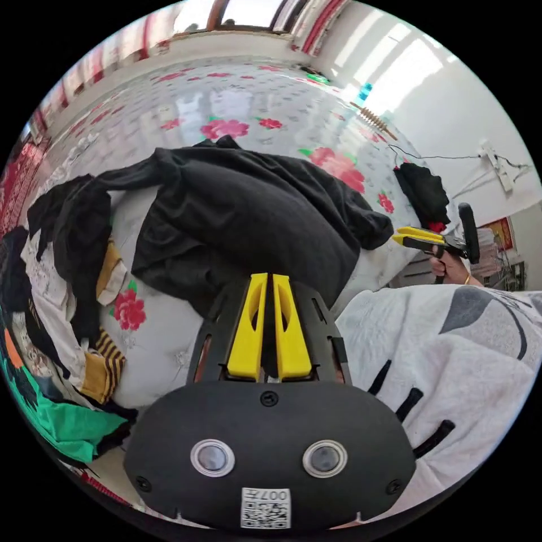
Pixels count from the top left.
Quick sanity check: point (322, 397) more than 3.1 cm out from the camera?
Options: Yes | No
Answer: Yes
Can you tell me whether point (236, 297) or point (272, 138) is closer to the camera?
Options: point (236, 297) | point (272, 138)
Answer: point (236, 297)
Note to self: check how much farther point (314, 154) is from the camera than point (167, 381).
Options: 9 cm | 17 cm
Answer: 17 cm
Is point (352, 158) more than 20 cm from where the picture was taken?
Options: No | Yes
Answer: Yes
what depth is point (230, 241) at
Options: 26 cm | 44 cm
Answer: 26 cm
